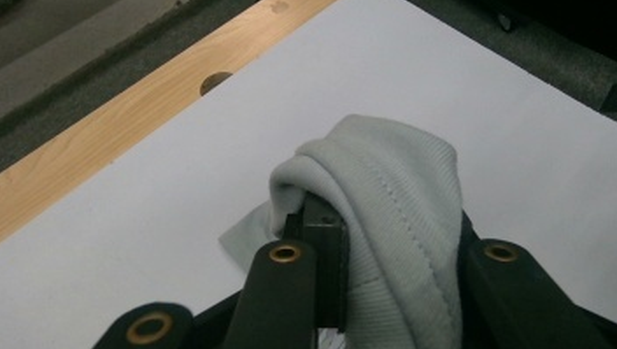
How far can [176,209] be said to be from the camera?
0.374 meters

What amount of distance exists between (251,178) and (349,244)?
309mm

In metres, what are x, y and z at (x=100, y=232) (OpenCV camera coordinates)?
(-0.196, 0.055, 0.370)

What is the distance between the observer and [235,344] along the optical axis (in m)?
0.053

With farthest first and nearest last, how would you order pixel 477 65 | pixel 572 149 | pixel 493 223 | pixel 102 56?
pixel 102 56 > pixel 477 65 > pixel 572 149 > pixel 493 223

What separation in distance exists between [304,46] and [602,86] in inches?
45.93

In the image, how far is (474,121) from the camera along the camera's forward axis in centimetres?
39.4

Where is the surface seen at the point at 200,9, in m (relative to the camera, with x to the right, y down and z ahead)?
(-0.406, -0.624, 1.455)

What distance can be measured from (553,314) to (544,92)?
16.96 inches

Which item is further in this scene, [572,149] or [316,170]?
[572,149]

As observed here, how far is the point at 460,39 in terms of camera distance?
1.470ft

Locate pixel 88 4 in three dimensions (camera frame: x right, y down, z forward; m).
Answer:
(-0.812, -0.630, 1.442)

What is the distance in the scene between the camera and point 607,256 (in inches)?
12.51

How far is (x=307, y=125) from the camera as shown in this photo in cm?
40.8

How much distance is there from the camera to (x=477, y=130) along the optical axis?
0.389 meters

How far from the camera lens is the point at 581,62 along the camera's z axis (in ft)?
3.924

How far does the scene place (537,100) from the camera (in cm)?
40.0

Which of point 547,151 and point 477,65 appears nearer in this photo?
point 547,151

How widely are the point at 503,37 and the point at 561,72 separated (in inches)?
8.74

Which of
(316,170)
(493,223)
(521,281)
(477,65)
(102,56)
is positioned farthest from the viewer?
(102,56)

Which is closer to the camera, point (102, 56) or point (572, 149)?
point (572, 149)

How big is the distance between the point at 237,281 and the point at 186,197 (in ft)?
0.331

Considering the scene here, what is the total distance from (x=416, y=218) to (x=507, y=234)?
0.999 feet
